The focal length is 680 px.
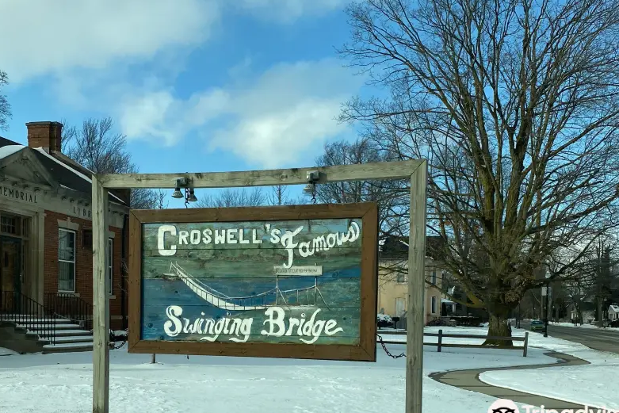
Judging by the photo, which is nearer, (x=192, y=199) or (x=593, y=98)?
(x=192, y=199)

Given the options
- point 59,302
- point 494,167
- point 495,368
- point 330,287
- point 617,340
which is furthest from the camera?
point 617,340

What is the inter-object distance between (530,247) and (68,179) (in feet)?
57.3

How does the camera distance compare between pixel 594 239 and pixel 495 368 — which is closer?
pixel 495 368

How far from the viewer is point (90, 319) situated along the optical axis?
23.6 meters

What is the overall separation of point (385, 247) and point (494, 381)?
40.6ft

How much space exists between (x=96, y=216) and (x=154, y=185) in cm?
78

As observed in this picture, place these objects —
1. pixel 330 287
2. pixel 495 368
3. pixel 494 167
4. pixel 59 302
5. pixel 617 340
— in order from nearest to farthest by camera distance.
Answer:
1. pixel 330 287
2. pixel 495 368
3. pixel 59 302
4. pixel 494 167
5. pixel 617 340

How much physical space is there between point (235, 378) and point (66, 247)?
1260 centimetres

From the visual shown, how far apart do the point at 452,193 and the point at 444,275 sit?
297 inches

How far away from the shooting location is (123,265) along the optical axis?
24.7m

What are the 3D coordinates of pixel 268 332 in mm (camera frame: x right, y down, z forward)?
(-444, 1357, 7308)

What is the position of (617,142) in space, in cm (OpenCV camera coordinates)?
(1038, -217, 2298)

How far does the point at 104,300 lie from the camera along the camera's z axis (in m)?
7.79

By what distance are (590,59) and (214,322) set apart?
20.0m

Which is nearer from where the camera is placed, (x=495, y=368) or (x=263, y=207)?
(x=263, y=207)

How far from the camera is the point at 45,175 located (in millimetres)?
21770

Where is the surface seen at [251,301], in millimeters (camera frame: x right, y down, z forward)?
(-632, 1039, 7413)

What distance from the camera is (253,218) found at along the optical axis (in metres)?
7.46

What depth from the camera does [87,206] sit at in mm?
24606

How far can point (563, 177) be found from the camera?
76.0 ft

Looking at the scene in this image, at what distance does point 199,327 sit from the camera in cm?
758

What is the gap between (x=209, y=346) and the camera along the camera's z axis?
750 cm
